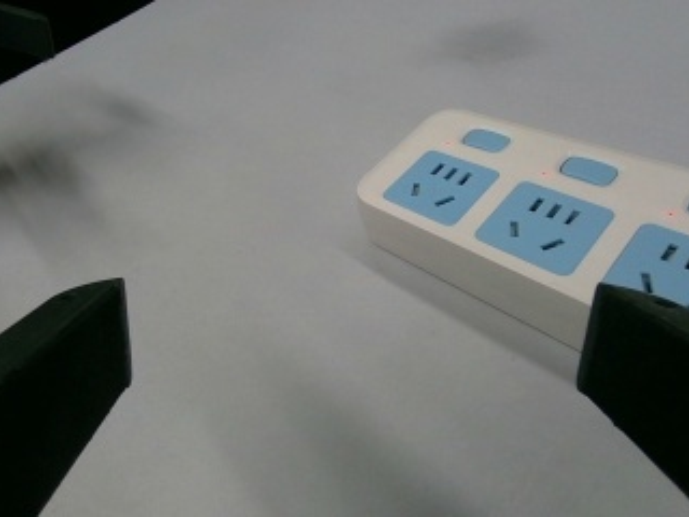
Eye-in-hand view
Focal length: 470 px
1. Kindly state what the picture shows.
The picture shows a white and blue power strip lying on a light grey surface, with dark gripper fingers at the edges of the view.
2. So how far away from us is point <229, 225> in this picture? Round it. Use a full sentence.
Point <229, 225> is at a depth of 0.25m.
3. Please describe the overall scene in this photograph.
A white power strip with light blue socket panels and matching switches rests on a pale grey surface, extending out of view at the right. Two dark gripper fingers are visible at the lower left and lower right, and soft shadows fall across the surface.
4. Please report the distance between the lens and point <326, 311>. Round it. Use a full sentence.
Along the camera's viewing axis, point <326, 311> is 0.20m out.
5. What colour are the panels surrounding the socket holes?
Light blue.
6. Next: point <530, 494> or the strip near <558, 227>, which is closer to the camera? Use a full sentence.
Between point <530, 494> and the strip near <558, 227>, the lens is nearest to point <530, 494>.
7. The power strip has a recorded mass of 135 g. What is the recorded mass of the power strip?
135 g.
